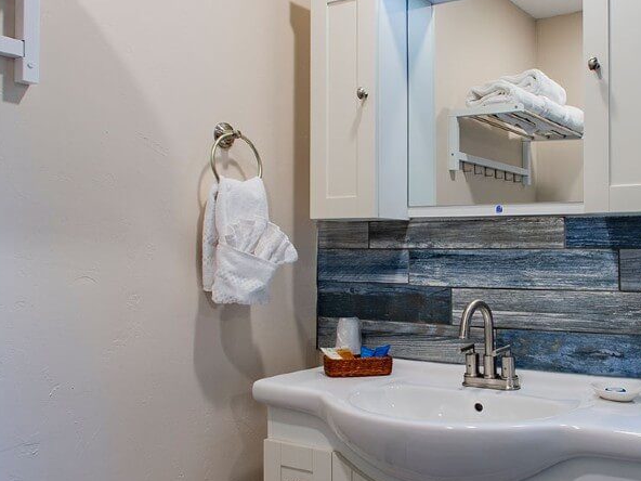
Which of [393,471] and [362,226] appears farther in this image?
[362,226]

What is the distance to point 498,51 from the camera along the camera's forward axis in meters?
1.76

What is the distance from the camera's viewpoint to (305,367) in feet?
6.99

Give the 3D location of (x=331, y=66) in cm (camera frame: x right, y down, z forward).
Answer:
(4, -43, 194)

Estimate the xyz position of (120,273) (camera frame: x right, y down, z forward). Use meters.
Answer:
(-0.39, 0.07, 1.70)

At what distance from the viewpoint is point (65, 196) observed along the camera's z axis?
1.61 metres

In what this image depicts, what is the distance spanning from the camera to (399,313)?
199cm

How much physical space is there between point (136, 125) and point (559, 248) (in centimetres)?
94

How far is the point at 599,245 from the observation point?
163 cm

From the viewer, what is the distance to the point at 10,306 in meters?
1.54

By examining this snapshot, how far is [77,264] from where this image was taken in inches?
64.2

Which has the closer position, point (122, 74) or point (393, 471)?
point (393, 471)

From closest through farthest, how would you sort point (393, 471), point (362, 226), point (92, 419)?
point (393, 471)
point (92, 419)
point (362, 226)

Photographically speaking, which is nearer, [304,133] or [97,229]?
[97,229]

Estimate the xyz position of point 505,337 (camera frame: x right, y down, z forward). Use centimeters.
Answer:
(44, 23, 179)

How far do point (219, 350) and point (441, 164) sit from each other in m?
0.68

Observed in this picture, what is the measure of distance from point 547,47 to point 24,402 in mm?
1258

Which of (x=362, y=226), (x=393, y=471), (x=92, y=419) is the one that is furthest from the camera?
(x=362, y=226)

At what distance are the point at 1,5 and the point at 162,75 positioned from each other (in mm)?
342

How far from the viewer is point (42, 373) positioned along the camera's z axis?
1.59m

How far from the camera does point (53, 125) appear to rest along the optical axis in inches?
62.5

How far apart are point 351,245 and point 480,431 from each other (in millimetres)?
888

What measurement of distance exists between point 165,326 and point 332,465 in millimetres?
478
